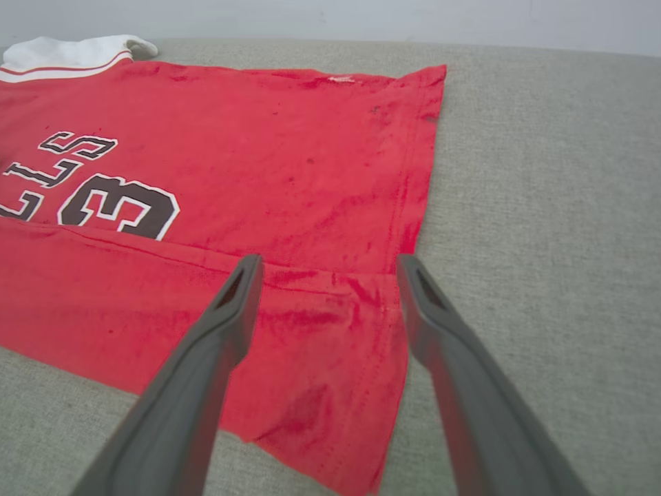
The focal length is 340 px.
far object the spot at pixel (x=310, y=432) vs the spot at pixel (x=613, y=223) - The spot at pixel (x=613, y=223).
the spot at pixel (x=434, y=53) depth from viewpoint - 294 mm.
the spot at pixel (x=58, y=243) depth from viewpoint - 200 mm.
distance camera to the spot at pixel (x=619, y=106) - 232 mm.
larger camera distance the spot at pixel (x=16, y=399) or the spot at pixel (x=334, y=72) - The spot at pixel (x=334, y=72).
